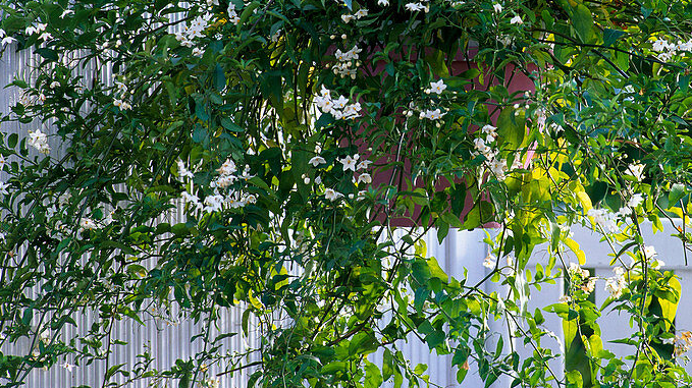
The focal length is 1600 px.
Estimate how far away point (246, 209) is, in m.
1.82
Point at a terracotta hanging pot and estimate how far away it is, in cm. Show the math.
Position in the image: (403, 166)
Endpoints: (378, 222), (508, 65)
Size in the image = √((508 − 378)² + (222 − 65)²) = 204 px
Physical size ≈ 24.0 cm
Depth = focal length × physical size / size in the image = 1600 × 24.0 / 204 = 188.2 cm
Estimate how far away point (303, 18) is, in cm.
178.8
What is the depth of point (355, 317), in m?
1.88
